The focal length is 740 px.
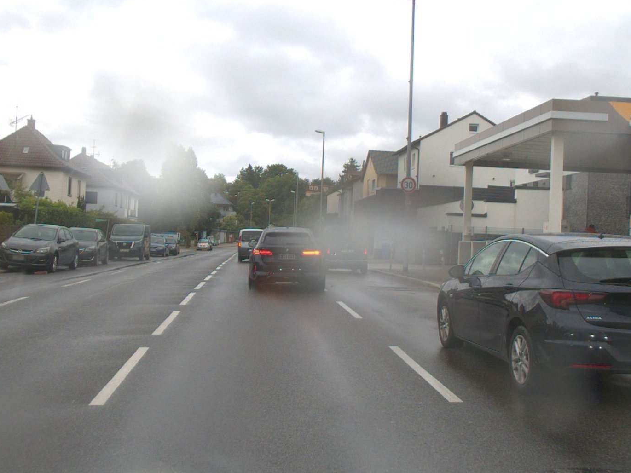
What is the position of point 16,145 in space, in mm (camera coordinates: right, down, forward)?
(-25685, -7428, 62343)

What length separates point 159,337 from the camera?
9662mm

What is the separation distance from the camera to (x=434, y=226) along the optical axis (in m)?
50.5

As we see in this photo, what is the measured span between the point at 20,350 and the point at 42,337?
1.14 metres

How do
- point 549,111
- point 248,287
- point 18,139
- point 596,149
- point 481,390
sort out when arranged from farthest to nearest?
1. point 18,139
2. point 596,149
3. point 549,111
4. point 248,287
5. point 481,390

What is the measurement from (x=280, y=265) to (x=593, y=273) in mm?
11318

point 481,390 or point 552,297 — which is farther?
point 481,390

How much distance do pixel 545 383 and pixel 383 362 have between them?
2.11m

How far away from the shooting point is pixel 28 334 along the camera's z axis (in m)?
9.98

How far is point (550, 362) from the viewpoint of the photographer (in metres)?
6.59

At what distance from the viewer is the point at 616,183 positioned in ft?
126

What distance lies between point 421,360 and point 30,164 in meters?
58.6

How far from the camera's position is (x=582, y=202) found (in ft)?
129

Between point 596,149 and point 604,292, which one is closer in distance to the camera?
point 604,292

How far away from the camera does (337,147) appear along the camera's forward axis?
2856 centimetres

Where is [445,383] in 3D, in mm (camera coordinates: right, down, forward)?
(1247, 1342, 7269)

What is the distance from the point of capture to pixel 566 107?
2241 cm

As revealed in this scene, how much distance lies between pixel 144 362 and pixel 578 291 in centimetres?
443

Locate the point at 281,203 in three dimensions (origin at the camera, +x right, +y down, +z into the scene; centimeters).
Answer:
(-78, -73, 1716)

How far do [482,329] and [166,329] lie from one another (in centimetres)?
462

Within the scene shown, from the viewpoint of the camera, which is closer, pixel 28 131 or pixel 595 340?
pixel 595 340

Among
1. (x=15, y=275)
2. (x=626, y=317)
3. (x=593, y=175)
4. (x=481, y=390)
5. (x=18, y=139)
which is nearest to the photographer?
(x=626, y=317)

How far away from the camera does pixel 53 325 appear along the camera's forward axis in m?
10.7
